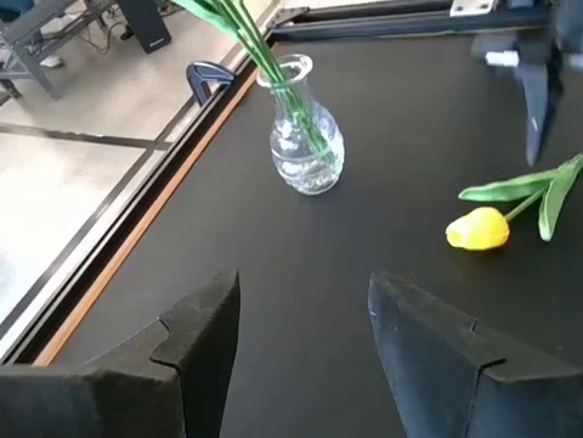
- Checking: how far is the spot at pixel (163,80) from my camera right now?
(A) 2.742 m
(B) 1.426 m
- A
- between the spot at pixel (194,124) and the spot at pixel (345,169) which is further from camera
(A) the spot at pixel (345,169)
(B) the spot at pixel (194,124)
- B
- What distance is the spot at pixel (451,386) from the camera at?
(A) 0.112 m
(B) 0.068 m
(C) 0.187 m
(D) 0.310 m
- B
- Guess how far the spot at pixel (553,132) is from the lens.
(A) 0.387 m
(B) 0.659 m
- A
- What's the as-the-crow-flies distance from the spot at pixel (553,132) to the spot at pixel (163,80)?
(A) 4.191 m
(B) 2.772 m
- B
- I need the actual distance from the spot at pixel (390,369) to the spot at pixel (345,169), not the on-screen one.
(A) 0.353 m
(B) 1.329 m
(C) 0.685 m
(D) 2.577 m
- A
